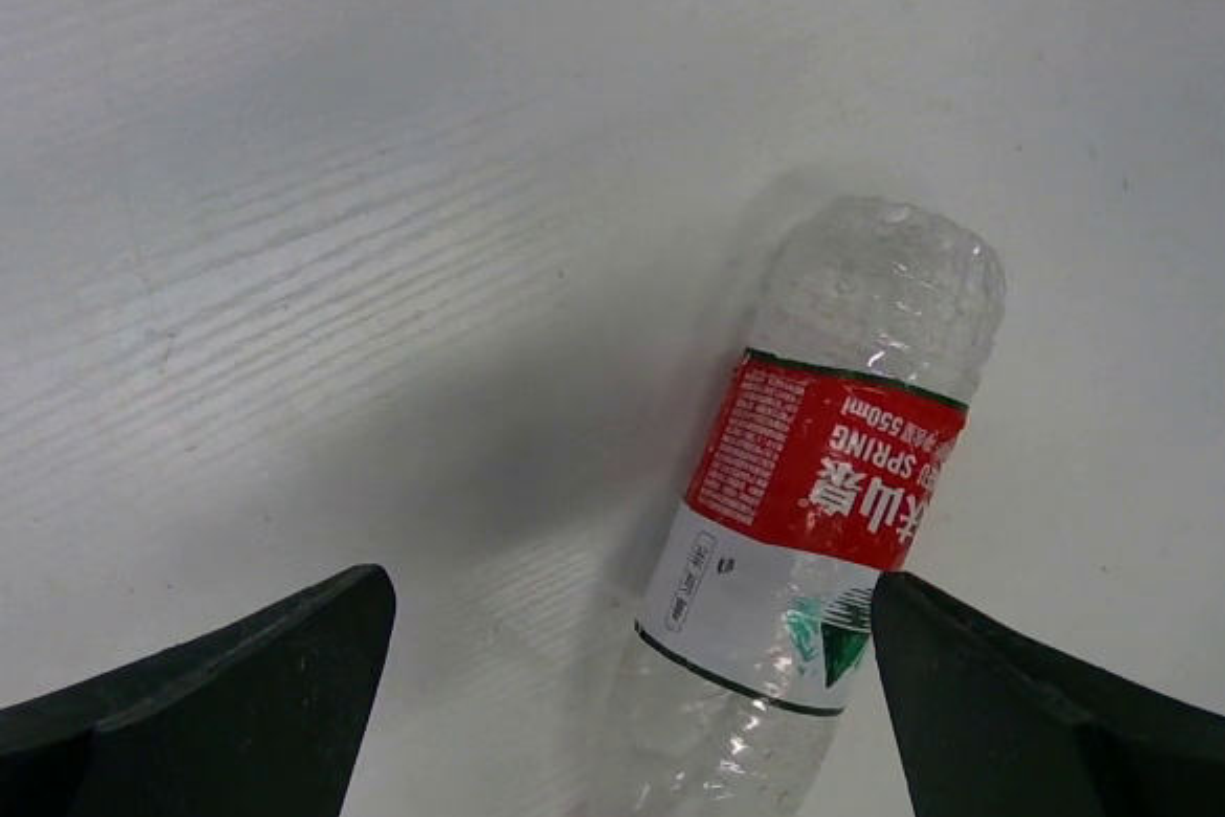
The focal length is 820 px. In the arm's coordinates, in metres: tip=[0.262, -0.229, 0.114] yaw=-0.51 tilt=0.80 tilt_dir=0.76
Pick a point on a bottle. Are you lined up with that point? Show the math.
Bottle: pixel (817, 512)
Going straight down, the gripper lands at: (551, 510)
Gap right in the picture ≈ 0.055 m
Gap up in the picture ≈ 0.006 m
Picture right, in the arm's axes = (cos(yaw), sin(yaw)) = (cos(-0.51), sin(-0.51)) = (0.873, -0.488)
Picture up, in the arm's axes = (-sin(yaw), cos(yaw)) = (0.488, 0.873)
Move = gap right × picture right + gap up × picture up = 0.055 × (0.873, -0.488) + 0.006 × (0.488, 0.873) = (0.051, -0.022) m
New position = tip + move = (0.262, -0.229) + (0.051, -0.022) = (0.313, -0.251) m
Distance to move = √(0.051² + (-0.022)²) = 0.056 m
Lined up (within 0.02 m)? 0.056 ≥ 0.02, so no
